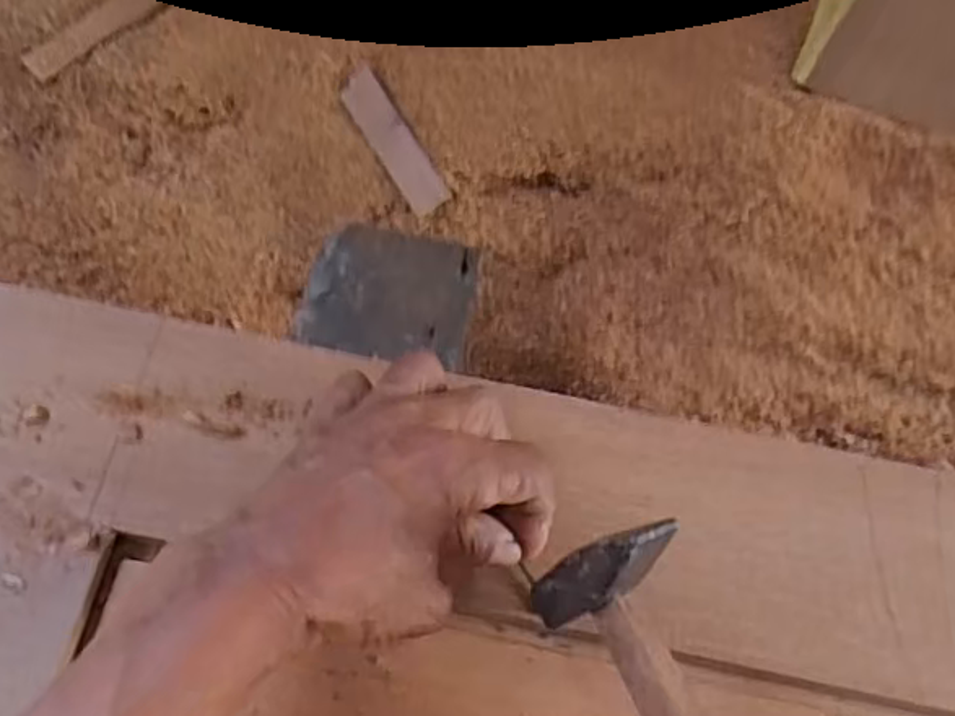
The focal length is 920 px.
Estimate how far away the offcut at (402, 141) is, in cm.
59.7
